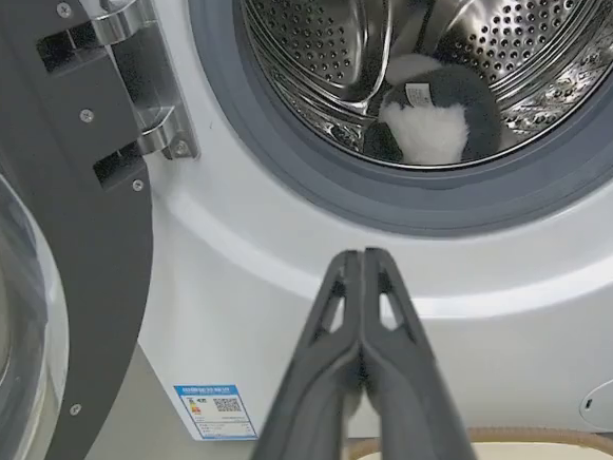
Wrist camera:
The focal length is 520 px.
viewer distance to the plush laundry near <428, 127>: 22 in
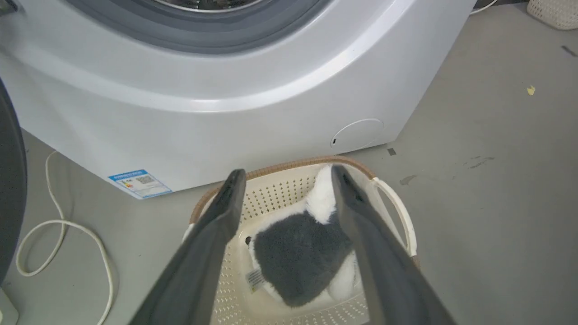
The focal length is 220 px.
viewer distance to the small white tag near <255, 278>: 13 in
